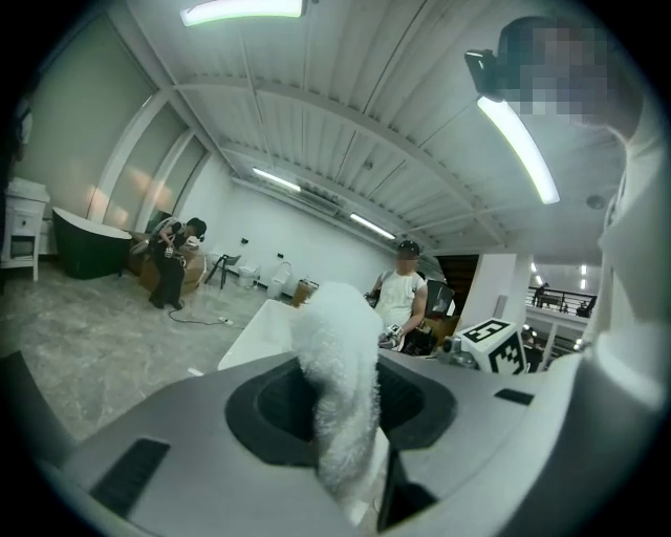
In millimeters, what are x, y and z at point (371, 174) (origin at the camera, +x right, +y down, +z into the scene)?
(539, -1539, 2309)

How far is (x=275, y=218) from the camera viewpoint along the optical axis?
13.490 feet

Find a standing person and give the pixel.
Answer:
(404, 298)

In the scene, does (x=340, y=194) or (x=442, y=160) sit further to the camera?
(x=340, y=194)

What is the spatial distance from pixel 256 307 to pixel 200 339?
1.540 m

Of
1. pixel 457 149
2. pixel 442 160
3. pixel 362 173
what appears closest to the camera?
pixel 457 149

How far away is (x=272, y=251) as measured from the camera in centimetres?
416.7

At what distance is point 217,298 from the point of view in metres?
2.315

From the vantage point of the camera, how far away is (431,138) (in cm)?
124.1

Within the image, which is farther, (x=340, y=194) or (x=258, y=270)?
(x=258, y=270)

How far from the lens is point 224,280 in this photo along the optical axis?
3048mm

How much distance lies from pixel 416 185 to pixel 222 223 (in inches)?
187.48

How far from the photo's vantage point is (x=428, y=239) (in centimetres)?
336.6

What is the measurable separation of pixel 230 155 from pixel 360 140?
10.400 feet

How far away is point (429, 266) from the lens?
4.535m

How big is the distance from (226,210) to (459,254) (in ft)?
19.823

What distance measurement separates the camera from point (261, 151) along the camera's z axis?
2.561m

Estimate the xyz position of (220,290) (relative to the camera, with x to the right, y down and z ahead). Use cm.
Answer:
(-234.2, 41.4, 270.3)
